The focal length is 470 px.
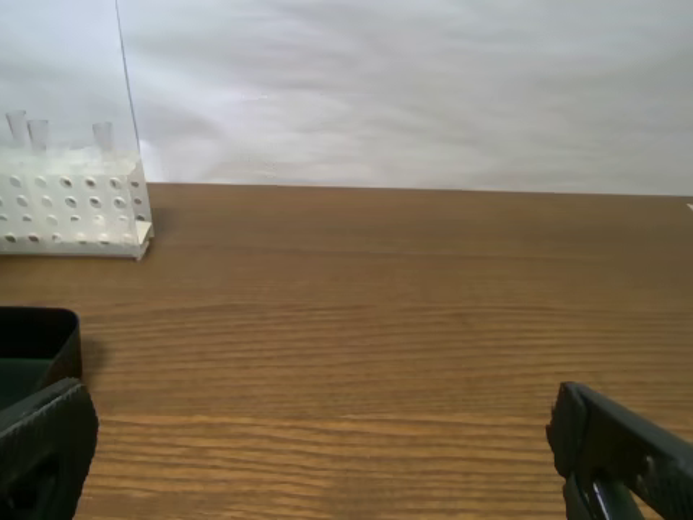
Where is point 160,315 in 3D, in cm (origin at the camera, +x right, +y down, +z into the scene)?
(-15.4, 4.6, 38.4)

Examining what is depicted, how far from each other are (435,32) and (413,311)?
0.336 m

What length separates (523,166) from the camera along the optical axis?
64.6 centimetres

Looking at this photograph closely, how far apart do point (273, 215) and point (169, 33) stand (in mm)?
235

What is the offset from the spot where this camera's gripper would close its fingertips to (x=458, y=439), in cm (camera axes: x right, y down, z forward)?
(7.5, 8.4, 20.3)

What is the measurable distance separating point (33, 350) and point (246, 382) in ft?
0.498

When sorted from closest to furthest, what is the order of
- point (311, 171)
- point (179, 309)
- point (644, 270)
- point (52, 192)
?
point (179, 309) < point (52, 192) < point (644, 270) < point (311, 171)

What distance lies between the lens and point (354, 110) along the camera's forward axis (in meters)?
0.588

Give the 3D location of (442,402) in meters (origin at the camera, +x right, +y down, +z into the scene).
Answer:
(0.066, 0.098, 0.327)

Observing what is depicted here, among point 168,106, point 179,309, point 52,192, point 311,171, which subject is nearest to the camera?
point 179,309

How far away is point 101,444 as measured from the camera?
0.901 ft

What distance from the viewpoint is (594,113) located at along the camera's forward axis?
0.615 m

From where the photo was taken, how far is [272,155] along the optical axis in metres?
0.608

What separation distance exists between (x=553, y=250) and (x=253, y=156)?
376mm

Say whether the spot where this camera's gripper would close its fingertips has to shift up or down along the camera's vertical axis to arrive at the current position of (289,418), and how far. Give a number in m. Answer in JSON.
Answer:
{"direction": "down", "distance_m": 0.073}

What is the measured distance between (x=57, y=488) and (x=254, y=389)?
245mm

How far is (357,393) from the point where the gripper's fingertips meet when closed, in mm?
238

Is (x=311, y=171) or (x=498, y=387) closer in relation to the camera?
(x=498, y=387)

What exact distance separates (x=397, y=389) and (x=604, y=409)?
0.856 feet

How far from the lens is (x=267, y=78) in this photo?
558mm

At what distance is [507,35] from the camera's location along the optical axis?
555 mm

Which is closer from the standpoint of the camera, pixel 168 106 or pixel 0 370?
pixel 0 370

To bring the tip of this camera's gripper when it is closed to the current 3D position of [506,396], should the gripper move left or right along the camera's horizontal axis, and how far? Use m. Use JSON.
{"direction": "right", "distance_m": 0.116}

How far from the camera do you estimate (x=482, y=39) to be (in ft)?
1.821

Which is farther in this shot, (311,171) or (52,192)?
(311,171)

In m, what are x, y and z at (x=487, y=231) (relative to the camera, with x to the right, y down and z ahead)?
(0.162, -0.032, 0.553)

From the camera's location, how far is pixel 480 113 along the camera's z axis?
23.72 inches
